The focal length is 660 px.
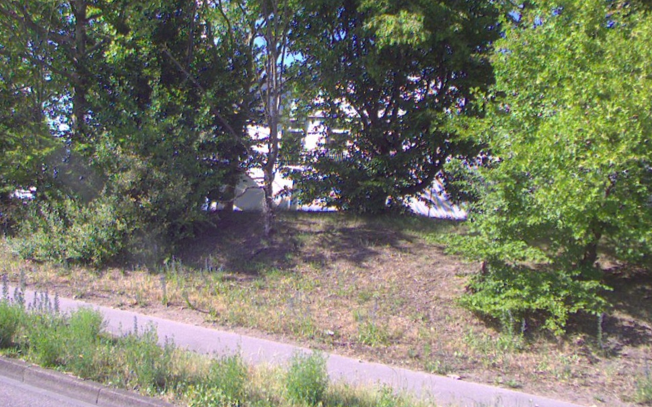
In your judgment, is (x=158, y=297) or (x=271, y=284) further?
(x=271, y=284)

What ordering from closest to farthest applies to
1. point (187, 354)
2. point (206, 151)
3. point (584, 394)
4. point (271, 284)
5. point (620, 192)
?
point (187, 354)
point (584, 394)
point (620, 192)
point (271, 284)
point (206, 151)

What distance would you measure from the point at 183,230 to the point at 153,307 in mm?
3883

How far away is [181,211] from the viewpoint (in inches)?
574

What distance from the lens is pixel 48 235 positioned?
13.9m

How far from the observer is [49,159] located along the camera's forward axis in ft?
46.3

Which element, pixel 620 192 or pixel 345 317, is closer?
pixel 620 192

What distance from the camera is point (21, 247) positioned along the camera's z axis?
45.5 feet

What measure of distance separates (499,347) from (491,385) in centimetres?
120

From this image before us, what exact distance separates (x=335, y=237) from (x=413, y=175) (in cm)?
266

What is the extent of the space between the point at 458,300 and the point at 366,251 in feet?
10.5

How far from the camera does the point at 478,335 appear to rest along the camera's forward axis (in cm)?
1026

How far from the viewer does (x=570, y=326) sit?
33.6ft

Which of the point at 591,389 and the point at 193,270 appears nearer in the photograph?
the point at 591,389

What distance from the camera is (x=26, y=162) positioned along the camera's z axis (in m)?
13.6

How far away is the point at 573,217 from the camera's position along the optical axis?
32.8 feet

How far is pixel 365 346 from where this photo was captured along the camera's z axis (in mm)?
9791

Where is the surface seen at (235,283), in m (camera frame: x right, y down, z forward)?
(-1.71, 1.45, 12.34)

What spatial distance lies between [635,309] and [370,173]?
706cm

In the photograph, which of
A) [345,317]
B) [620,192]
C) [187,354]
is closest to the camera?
[187,354]

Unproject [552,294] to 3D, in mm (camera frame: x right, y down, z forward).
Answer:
(3180, 1273, 10032)

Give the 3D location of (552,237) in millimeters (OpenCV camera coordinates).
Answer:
(3638, 557, 11538)

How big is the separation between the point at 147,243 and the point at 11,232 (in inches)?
195
